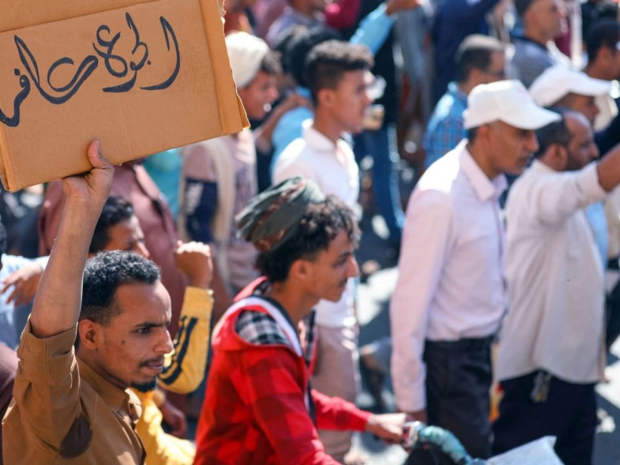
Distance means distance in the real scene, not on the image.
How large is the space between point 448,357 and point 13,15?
8.57 feet

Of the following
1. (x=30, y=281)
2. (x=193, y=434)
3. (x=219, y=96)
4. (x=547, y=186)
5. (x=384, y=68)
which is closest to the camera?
(x=219, y=96)

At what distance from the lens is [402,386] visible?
157 inches

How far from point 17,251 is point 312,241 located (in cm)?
316

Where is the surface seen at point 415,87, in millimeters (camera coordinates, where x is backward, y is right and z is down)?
(-8590, 952, -1308)

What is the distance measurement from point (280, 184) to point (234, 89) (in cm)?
128

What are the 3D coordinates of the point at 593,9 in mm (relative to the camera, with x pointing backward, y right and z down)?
(-7753, 2293, -1804)

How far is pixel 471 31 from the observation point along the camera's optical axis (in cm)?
756

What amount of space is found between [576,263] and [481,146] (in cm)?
78

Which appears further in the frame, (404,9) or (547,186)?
(404,9)

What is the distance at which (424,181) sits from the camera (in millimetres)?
4155

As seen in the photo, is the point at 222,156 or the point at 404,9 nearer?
the point at 222,156

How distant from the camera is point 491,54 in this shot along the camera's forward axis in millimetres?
6084

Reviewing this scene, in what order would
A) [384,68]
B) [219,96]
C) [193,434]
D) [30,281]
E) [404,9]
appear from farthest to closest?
1. [384,68]
2. [404,9]
3. [193,434]
4. [30,281]
5. [219,96]

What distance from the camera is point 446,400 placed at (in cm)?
408

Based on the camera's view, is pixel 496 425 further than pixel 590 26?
No

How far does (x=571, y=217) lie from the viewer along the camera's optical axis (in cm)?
457

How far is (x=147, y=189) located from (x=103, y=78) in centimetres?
221

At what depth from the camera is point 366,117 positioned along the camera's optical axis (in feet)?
17.4

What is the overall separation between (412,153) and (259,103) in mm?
3760

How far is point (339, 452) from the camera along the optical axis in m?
4.46

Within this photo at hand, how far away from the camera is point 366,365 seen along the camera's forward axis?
5.57m

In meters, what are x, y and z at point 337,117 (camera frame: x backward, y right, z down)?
(-4.90, 0.14, -0.59)
